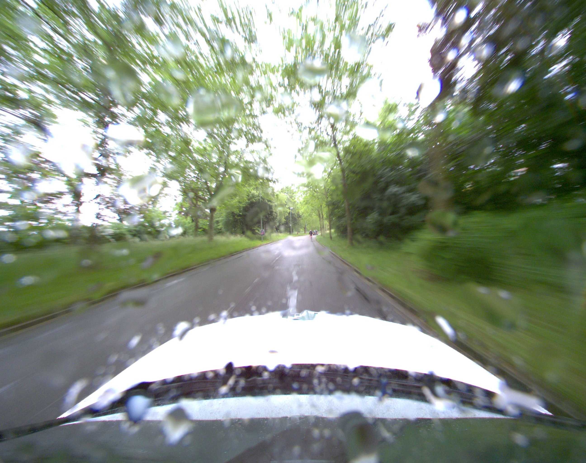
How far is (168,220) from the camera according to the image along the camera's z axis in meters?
37.7

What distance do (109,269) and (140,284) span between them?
321cm

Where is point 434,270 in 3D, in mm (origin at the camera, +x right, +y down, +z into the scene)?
(3231, 924, 5168)

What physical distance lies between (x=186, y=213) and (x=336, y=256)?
44671 mm

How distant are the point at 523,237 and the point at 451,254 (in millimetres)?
2590

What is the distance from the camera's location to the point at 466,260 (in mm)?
5039

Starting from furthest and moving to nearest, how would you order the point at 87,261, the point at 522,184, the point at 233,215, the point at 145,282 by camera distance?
the point at 233,215 > the point at 522,184 > the point at 87,261 > the point at 145,282

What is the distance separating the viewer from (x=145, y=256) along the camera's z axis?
11.8 meters

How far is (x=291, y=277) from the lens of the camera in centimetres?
738

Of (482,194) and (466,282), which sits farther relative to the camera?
(482,194)

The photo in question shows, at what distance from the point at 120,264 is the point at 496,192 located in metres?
18.9

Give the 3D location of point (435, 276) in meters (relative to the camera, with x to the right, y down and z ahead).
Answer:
(3.63, 1.20, 5.73)

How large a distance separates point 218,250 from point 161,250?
14.1ft

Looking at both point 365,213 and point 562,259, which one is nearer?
point 562,259

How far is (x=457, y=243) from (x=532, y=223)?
2.50 m

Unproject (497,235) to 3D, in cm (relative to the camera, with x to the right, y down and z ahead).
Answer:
(595, 14, 652)

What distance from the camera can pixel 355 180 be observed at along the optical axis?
1801 cm

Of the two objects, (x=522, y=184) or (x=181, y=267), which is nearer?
(x=181, y=267)

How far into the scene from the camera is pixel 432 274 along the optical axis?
5878 mm

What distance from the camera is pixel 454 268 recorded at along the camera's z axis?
198 inches

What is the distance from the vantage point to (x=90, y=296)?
17.4 ft

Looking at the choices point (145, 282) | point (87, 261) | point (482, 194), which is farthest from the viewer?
point (482, 194)

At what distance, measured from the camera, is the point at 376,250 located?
40.5 feet
